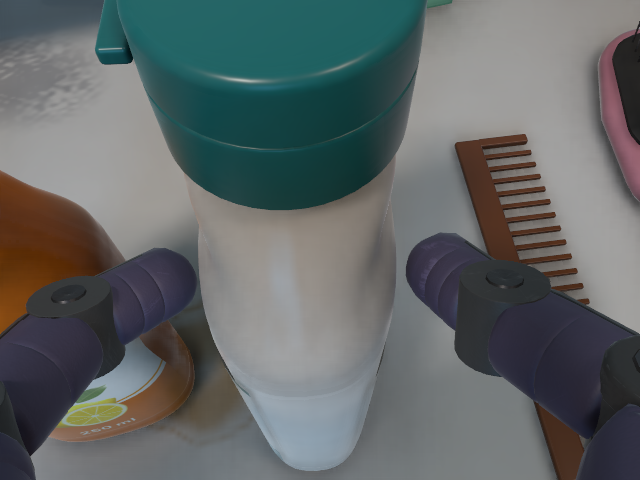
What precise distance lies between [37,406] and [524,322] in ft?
0.274

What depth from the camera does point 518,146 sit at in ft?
1.026

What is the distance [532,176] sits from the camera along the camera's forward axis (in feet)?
0.984

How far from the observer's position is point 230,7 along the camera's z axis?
6.8cm

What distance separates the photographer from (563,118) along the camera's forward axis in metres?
0.322

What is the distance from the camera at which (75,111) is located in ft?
1.079

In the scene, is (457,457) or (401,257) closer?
(457,457)

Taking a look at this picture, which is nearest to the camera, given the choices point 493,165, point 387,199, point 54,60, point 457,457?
point 387,199

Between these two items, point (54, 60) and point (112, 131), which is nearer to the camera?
point (112, 131)

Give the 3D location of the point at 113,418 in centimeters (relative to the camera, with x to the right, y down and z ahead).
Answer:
(-7.8, 6.8, 21.5)

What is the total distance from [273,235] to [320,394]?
4.0cm

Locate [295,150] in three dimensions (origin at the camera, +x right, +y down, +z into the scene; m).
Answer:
(-0.003, -0.012, 0.073)

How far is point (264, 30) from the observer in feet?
0.218

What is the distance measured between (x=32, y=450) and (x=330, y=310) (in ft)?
0.178

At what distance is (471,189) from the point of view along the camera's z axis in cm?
29.5

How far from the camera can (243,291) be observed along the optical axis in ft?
0.328

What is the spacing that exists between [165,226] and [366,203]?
21.4 cm

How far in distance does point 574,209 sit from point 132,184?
0.233 meters

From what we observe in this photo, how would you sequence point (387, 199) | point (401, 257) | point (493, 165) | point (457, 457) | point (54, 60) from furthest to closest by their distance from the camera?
point (54, 60) > point (493, 165) > point (401, 257) > point (457, 457) > point (387, 199)

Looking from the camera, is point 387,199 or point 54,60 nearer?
point 387,199

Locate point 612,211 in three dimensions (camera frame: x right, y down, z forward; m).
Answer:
(0.151, -0.015, 0.292)

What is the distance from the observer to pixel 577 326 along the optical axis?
95mm
